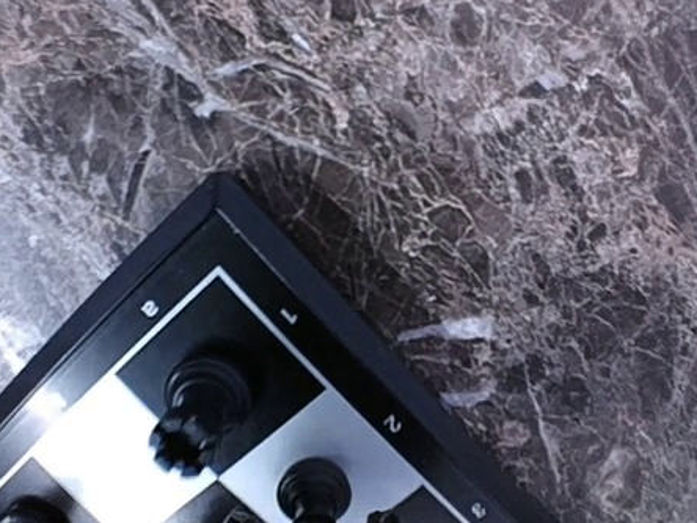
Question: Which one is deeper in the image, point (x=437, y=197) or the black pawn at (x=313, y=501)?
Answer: Point (x=437, y=197).

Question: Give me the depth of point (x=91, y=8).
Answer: 4.3 inches.

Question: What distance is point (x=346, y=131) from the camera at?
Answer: 4.6 inches.

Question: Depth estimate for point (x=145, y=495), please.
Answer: 4.2 inches.

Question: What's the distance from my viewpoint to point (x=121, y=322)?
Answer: 4.0 inches.

